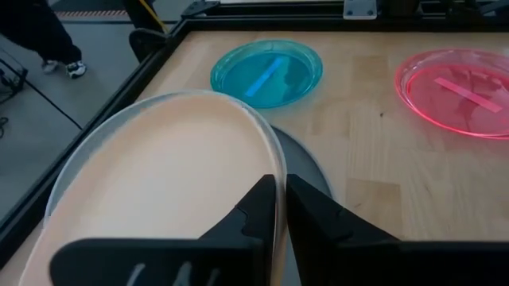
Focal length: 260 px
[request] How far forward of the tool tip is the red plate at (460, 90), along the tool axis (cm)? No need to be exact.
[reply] 21
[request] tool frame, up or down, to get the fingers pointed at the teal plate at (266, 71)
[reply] up
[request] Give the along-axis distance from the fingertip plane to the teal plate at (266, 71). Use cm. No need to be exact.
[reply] 29
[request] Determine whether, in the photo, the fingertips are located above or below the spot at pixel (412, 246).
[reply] above
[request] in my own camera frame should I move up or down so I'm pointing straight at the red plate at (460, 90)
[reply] up
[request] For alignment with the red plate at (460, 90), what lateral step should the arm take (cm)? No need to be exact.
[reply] right: 23
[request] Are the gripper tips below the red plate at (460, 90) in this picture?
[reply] yes
